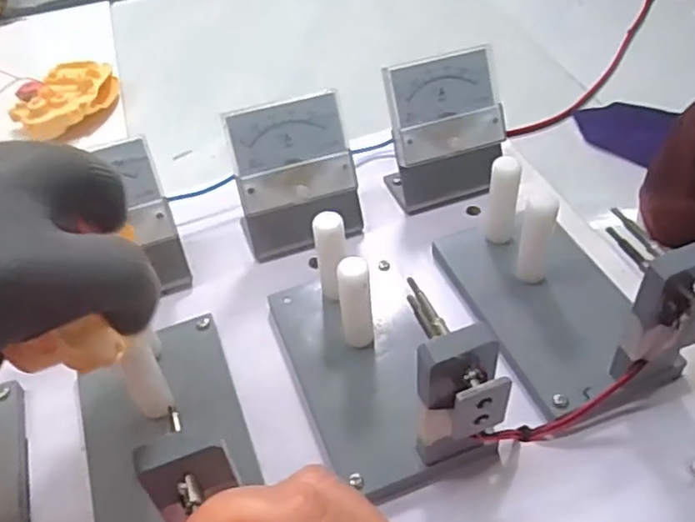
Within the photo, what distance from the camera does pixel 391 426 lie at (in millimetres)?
293

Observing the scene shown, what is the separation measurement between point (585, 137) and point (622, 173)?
52mm

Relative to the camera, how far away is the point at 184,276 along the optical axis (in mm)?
366

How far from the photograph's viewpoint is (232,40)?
71.4cm

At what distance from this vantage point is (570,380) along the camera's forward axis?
0.300 meters

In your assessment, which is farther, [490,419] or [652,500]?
[652,500]

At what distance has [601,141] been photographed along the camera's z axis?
548mm

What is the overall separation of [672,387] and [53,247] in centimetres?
27.0

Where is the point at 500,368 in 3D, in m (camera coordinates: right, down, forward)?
(0.072, 0.051, 0.314)

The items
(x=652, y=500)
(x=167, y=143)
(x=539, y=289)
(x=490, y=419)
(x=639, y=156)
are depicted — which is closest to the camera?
(x=490, y=419)

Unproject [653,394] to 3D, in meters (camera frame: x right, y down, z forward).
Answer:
(0.139, 0.061, 0.303)

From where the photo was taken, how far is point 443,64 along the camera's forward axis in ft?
1.225

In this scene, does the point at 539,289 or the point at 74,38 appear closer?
the point at 539,289

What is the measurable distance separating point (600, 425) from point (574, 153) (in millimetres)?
308

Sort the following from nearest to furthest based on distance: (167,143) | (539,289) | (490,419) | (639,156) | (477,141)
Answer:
(490,419), (539,289), (477,141), (639,156), (167,143)

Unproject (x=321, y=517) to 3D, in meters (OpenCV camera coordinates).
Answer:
(-0.007, 0.069, 0.180)

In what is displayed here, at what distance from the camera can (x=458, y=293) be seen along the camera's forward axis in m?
0.349

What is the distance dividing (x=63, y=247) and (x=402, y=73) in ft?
0.760

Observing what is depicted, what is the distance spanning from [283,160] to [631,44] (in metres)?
0.446

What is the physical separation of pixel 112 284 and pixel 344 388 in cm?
14.2

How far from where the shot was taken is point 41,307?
0.176 meters

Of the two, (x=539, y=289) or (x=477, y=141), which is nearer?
(x=539, y=289)

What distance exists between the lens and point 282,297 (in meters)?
0.347
